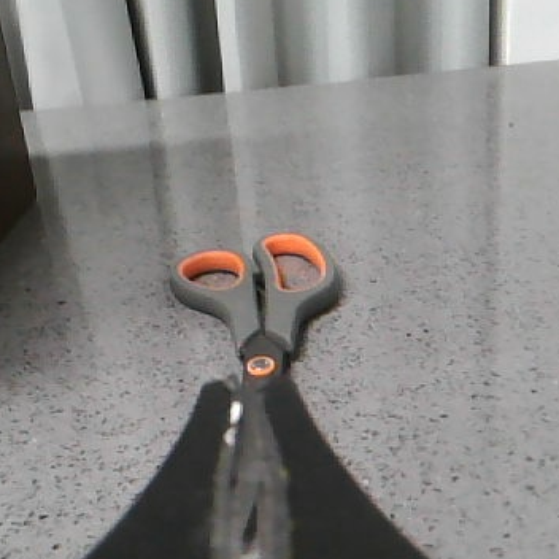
1. Where along the depth axis is the scissors near (259, 316), counting from the camera? Roughly is fine.
329 mm.
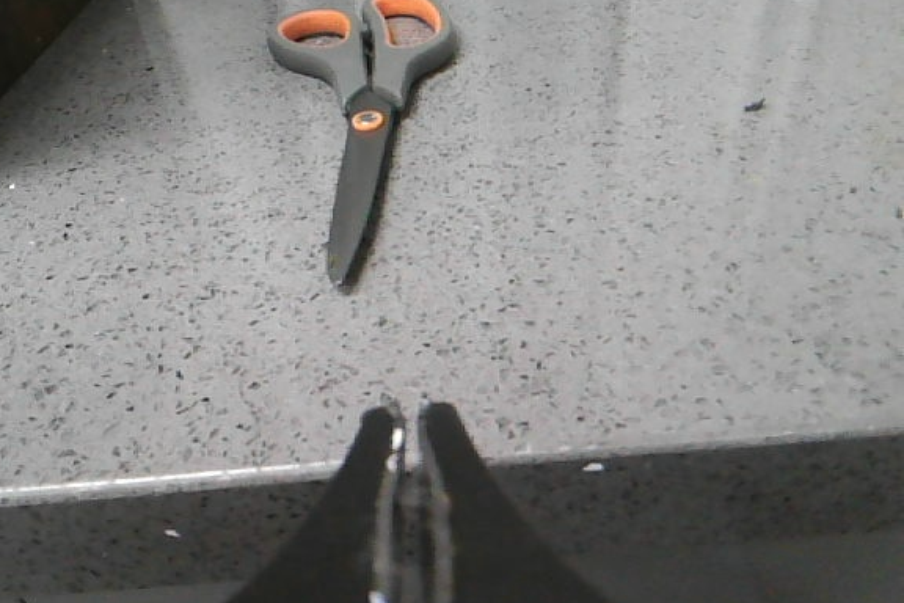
2. Where along the depth axis is the scissors near (363, 98), counting from the camera? Roughly is fine.
280 mm.
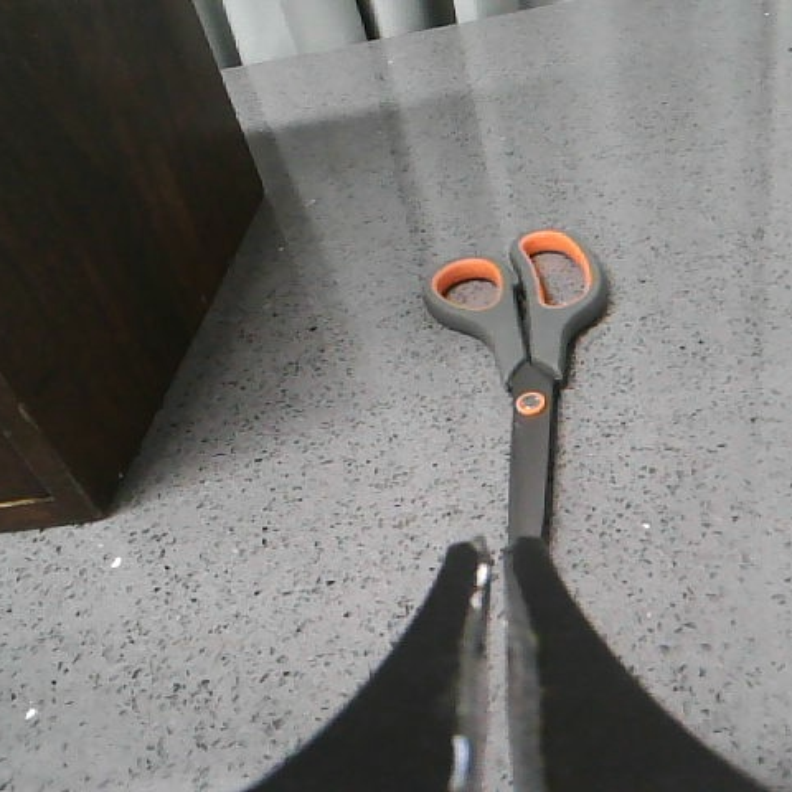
3. Where along the depth axis is the scissors near (528, 357), counting from the camera? Roughly is fine.
314 mm.
